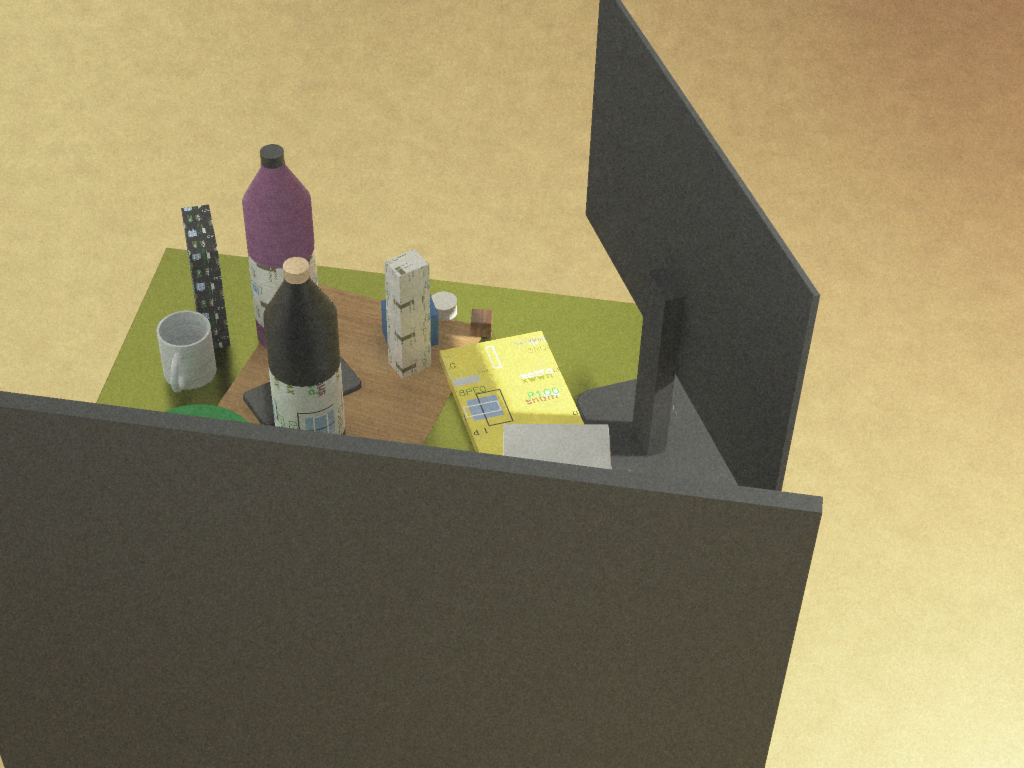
distance from the book seen at (507, 387) to the cylinder seen at (445, 305) is roughly 0.2 m
The book seen at (507, 387) is at a depth of 2.3 m.
When the spot at pixel (293, 522) and the spot at pixel (894, 227) are compared by camera distance, the farther is the spot at pixel (894, 227).
